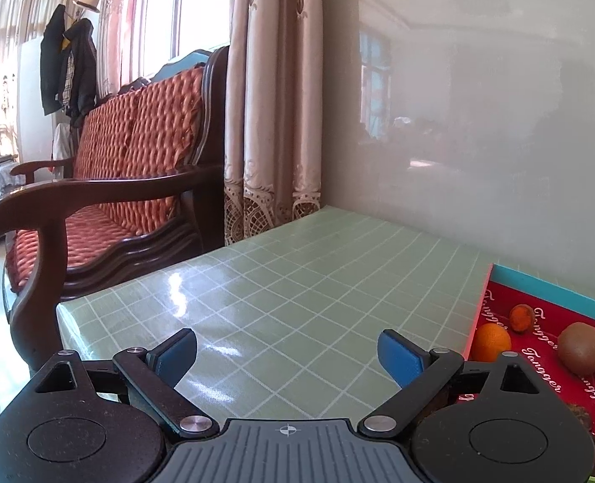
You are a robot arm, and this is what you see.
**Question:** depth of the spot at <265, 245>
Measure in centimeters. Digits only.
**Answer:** 44.3

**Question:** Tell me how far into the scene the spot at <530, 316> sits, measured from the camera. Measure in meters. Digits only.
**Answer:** 0.250

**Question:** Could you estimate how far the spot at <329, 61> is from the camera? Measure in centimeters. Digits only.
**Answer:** 60.5

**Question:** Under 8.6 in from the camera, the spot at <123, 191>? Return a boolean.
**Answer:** false

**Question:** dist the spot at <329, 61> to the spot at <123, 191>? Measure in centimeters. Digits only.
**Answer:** 50.8

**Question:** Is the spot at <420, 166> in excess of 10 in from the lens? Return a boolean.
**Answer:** true

